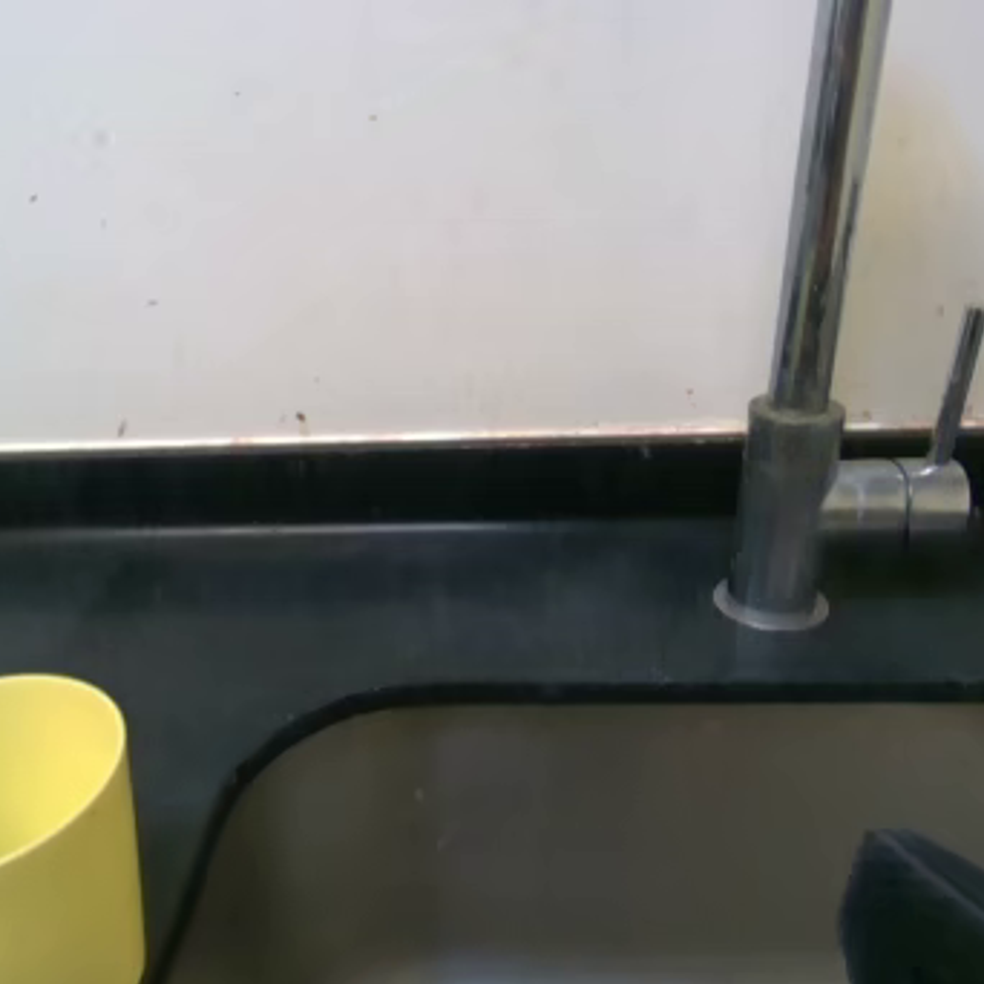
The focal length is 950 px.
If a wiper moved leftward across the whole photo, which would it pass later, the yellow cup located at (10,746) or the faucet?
The yellow cup.
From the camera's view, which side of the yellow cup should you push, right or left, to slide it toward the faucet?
Left.
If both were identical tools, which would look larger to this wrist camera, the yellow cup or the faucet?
The yellow cup.
